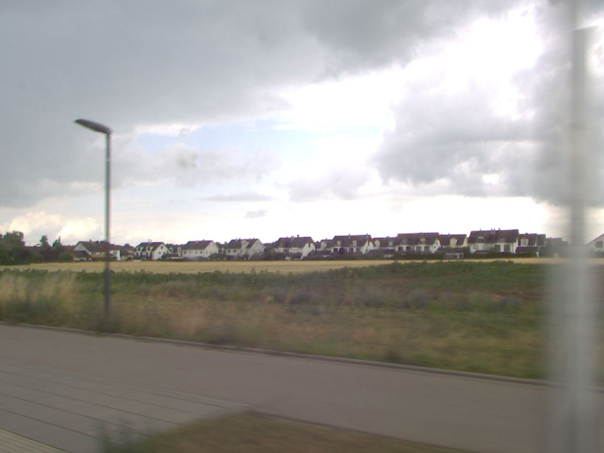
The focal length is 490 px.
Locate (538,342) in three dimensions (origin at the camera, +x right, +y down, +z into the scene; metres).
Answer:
(4.43, 2.10, 9.07)

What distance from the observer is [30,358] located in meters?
7.34

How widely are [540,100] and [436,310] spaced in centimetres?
1614

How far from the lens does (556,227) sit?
1893 mm

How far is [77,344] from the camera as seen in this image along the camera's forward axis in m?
8.86

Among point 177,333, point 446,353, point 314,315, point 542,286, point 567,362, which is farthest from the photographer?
point 542,286

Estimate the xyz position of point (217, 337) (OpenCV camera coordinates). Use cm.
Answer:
(-147, 187, 849)

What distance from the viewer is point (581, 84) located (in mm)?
1933

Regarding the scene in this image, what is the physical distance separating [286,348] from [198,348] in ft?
5.43

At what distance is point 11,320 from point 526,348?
1170 cm

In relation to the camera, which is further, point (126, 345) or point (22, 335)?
point (22, 335)

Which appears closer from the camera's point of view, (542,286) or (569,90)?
(569,90)

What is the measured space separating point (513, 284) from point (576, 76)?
115 feet

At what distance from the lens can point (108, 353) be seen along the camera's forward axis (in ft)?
25.5

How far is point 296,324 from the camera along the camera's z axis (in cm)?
1263

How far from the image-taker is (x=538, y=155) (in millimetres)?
2029

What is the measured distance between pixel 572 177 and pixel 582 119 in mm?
221

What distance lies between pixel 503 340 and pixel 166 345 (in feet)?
22.6

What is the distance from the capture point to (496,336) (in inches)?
414

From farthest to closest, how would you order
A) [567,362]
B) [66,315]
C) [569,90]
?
[66,315] > [567,362] > [569,90]

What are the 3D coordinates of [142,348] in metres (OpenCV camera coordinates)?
(-2.71, 2.01, 8.31)

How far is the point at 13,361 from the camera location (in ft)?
23.1

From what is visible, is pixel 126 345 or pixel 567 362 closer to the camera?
pixel 567 362
